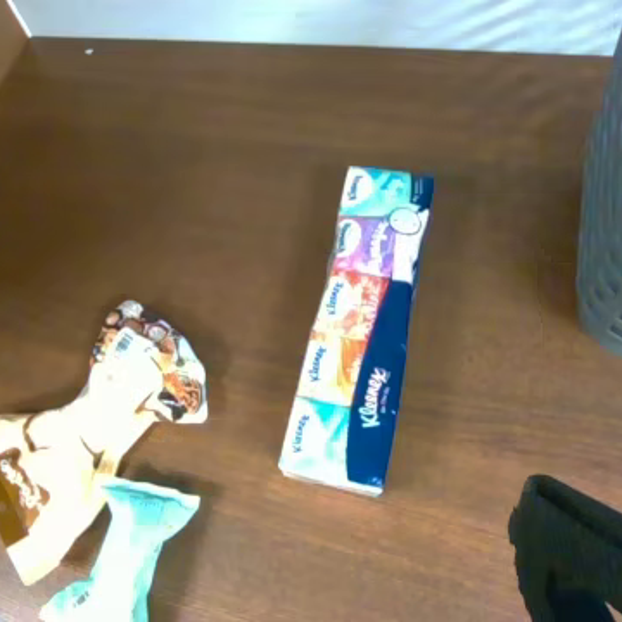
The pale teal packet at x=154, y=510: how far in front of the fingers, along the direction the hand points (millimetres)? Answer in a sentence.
Projected onto the approach axis, the distance from the fingertips to the pale teal packet at x=154, y=510 comes to 248 mm.
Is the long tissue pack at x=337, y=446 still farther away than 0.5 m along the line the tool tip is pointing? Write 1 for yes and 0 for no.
0
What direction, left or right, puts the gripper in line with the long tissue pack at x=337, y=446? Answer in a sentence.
Measured against the claw, the long tissue pack at x=337, y=446 lies right.
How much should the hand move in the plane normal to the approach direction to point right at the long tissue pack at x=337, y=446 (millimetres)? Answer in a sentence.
The alignment correction needed for the long tissue pack at x=337, y=446 in the tool frame is 67 mm to the right and 185 mm down.
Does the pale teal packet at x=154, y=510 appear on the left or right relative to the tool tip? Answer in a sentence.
Relative to my fingers, the pale teal packet at x=154, y=510 is on my left.
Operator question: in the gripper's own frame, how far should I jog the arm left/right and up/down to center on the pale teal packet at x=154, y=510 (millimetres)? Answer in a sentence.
The in-plane displacement from the gripper axis to the pale teal packet at x=154, y=510 amounts to 67 mm to the left and 253 mm down.
